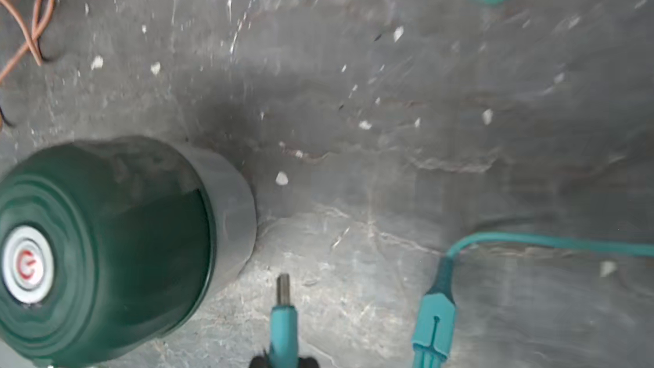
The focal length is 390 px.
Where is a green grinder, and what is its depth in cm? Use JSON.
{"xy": [119, 227], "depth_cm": 14.5}
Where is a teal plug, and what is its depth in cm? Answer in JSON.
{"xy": [282, 321], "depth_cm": 9.3}
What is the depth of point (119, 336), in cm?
14.0
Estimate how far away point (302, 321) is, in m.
0.227
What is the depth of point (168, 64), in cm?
26.0
